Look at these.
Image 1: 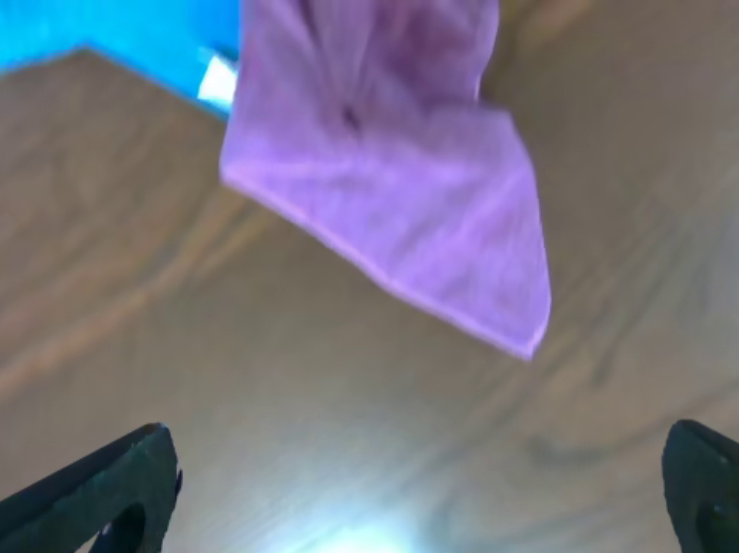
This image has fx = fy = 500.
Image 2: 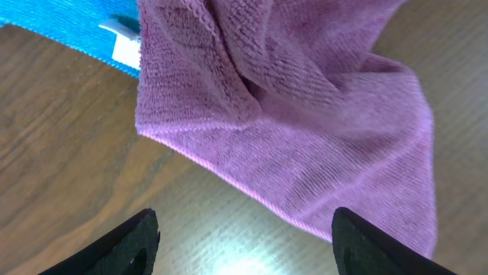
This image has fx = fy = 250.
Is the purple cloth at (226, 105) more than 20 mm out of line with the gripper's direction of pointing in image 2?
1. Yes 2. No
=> 1
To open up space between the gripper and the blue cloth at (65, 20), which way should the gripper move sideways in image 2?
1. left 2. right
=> 2
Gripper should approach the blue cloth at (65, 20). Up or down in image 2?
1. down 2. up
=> 2
